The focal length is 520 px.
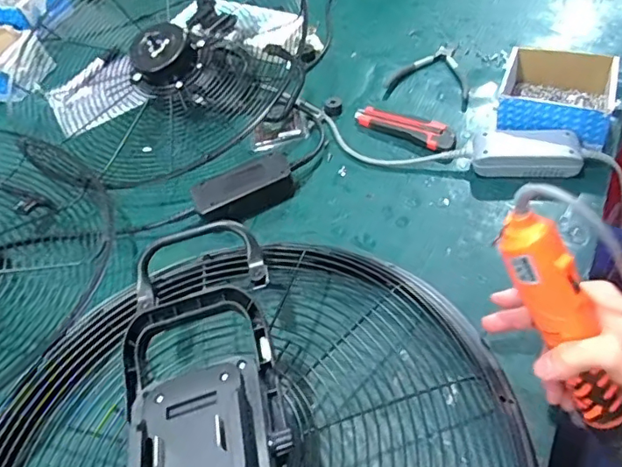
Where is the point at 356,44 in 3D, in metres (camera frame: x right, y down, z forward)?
(0.075, -0.309, 0.807)

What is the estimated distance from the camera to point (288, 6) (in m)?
0.88

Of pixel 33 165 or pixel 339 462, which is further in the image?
pixel 33 165

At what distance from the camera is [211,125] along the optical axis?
0.74 metres

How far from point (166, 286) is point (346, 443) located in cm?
21.5

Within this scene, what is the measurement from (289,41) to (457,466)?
0.57 m

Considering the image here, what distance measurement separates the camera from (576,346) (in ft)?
1.16

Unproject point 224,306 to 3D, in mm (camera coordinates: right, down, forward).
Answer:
(-66, 56, 439)

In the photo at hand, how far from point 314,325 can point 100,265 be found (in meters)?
0.27

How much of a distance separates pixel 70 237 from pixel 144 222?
8.5 centimetres

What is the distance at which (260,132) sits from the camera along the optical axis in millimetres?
714

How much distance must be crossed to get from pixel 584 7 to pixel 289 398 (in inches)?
29.35

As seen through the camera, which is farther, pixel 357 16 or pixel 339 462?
pixel 357 16

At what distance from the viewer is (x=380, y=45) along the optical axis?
800 millimetres

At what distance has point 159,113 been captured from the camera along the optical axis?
0.76 meters

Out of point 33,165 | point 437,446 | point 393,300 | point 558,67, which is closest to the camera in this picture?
point 437,446

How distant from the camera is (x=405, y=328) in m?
0.51

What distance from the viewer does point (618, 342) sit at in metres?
0.34

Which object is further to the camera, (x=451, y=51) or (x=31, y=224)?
(x=451, y=51)

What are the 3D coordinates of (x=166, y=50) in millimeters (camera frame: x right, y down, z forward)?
(-202, -261, 735)

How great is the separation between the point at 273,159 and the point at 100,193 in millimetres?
221

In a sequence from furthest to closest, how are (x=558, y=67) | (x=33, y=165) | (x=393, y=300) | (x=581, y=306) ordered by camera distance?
1. (x=33, y=165)
2. (x=558, y=67)
3. (x=393, y=300)
4. (x=581, y=306)

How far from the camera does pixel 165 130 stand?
750 mm
